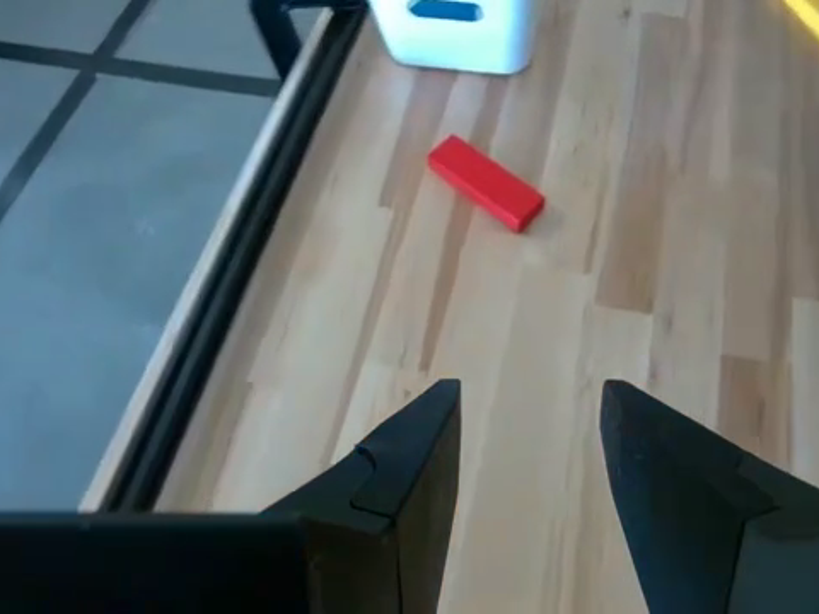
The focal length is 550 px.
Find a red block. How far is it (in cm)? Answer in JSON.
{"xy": [476, 176], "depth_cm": 39.8}
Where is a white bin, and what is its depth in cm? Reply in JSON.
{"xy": [473, 36], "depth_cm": 42.4}
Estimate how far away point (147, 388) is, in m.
0.345
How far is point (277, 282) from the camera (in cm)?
38.6
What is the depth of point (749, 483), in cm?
6.7
